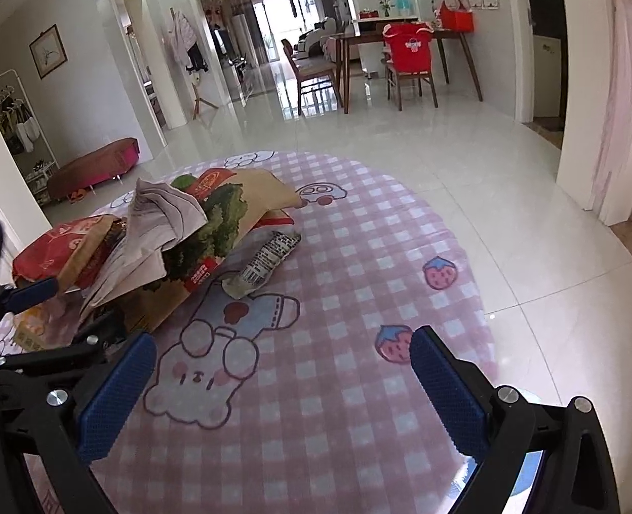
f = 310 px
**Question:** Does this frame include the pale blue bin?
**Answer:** No.

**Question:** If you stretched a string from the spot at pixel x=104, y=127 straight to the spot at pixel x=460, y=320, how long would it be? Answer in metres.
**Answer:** Approximately 3.39 m.

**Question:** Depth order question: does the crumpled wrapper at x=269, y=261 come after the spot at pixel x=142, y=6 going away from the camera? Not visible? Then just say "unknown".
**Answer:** No.

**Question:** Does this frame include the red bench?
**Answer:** Yes.

